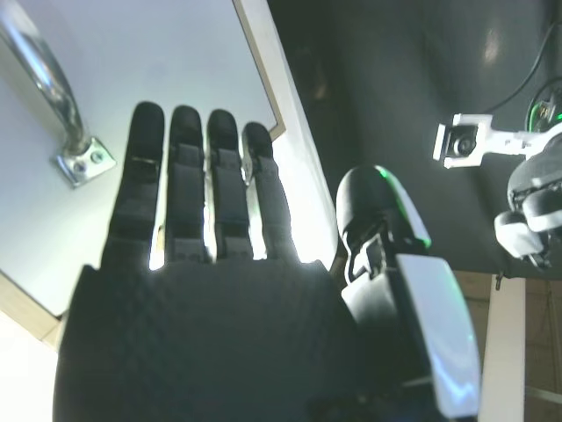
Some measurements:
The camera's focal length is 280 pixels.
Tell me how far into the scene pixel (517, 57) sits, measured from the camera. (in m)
0.541
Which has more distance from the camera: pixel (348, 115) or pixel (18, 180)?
pixel (348, 115)
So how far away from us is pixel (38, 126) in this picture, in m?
0.157
